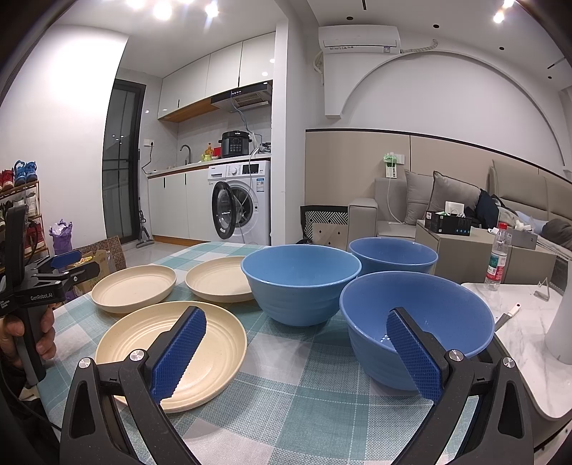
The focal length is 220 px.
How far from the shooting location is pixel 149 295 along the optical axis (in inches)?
13.81

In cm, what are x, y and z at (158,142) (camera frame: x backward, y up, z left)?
(-232.4, 144.8, 188.2)

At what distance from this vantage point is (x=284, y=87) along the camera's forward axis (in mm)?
1463

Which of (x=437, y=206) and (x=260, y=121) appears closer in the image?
(x=437, y=206)

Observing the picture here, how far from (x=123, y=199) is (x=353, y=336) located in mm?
2953

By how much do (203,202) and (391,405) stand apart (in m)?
2.25

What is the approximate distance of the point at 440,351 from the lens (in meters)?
0.07

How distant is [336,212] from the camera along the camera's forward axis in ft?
7.00

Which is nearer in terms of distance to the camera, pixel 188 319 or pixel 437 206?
pixel 188 319

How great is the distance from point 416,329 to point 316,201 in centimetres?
218.0

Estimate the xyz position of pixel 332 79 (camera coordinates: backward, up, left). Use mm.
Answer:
(-1735, 1727, -373)

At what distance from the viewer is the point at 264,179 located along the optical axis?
1.70 m

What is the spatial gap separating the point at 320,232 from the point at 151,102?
9.437ft

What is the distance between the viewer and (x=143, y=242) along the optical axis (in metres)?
2.31

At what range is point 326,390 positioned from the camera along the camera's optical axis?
18.8cm

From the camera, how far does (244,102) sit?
2016 millimetres

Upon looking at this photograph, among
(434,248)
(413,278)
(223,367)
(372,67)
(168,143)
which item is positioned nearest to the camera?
(223,367)
